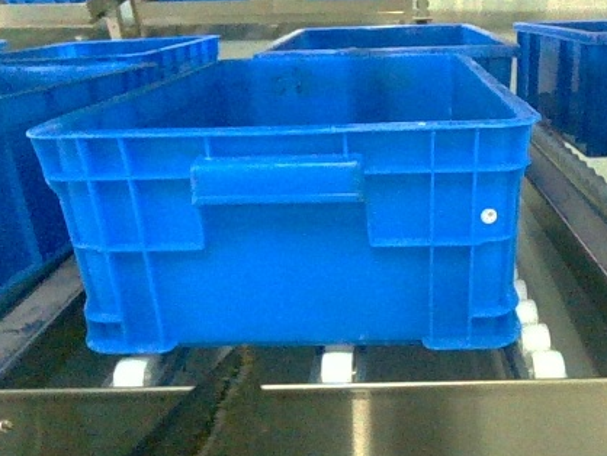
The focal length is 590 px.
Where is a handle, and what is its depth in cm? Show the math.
Pixel: (285, 177)
Edge pixels: (190, 181), (362, 178)
Apparent span = sqrt((362 - 190)**2 + (181 - 178)**2) = 172 px
Physical span ~ 10.3 cm
Depth = focal length * physical span / apparent span = 590 * 10.3 / 172 = 35.3 cm
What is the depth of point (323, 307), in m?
0.40
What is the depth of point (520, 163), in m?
0.36
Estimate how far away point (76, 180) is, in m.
0.36
